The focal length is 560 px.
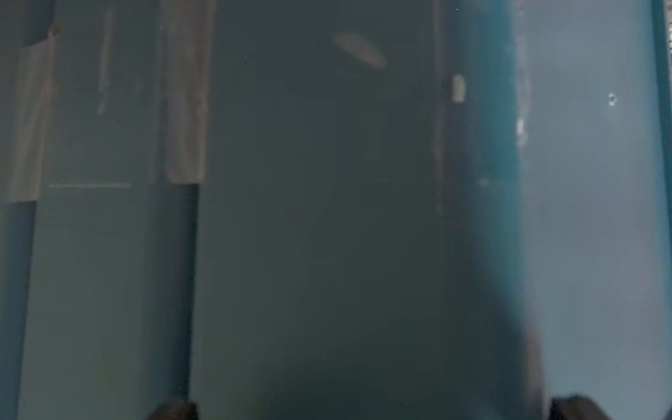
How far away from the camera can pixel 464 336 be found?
8.1 cm

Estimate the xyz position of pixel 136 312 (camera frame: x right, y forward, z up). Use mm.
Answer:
(-44, 130, -20)

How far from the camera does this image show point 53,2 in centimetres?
17.2

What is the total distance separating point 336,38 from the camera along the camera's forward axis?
97 millimetres

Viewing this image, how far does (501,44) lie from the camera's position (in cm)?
8.2

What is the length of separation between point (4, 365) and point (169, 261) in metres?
0.086

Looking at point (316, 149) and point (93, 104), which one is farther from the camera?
point (93, 104)

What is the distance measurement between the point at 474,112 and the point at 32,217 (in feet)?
0.481

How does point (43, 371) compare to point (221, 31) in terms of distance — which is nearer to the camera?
point (221, 31)

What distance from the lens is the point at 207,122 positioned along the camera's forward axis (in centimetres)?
11.9

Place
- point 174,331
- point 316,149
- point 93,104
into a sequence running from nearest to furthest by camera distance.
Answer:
point 316,149 → point 174,331 → point 93,104

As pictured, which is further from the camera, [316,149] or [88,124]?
[88,124]

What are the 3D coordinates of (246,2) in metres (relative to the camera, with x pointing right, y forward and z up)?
(-0.019, 0.113, 0.041)

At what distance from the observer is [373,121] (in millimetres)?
91

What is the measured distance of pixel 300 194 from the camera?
10.1cm

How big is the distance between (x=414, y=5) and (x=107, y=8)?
0.095 metres

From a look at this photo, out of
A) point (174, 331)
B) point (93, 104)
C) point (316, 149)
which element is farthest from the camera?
point (93, 104)

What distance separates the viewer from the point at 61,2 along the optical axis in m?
0.161

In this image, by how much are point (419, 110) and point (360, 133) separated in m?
0.012

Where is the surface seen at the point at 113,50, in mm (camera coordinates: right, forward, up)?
(-57, 141, 39)

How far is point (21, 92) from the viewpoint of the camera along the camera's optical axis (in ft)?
0.573

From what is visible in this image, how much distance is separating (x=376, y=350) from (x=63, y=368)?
0.097 meters

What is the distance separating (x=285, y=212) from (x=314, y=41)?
30 mm
